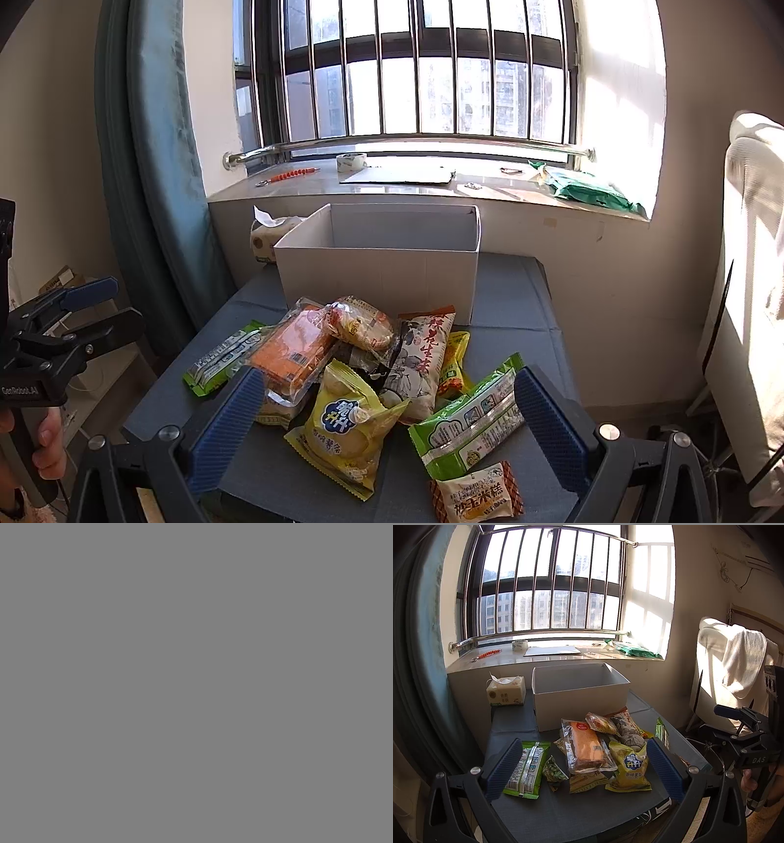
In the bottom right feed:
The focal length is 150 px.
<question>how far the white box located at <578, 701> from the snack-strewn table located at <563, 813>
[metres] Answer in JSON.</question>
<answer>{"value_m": 0.274}</answer>
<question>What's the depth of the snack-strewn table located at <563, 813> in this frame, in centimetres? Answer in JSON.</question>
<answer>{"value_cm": 20.7}</answer>
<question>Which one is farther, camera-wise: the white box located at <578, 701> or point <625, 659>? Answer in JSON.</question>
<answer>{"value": "point <625, 659>"}</answer>
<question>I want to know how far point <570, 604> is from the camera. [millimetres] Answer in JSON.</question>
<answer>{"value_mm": 887}</answer>
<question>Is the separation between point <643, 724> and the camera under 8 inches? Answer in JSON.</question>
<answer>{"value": false}</answer>
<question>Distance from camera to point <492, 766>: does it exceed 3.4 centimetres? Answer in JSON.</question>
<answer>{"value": true}</answer>
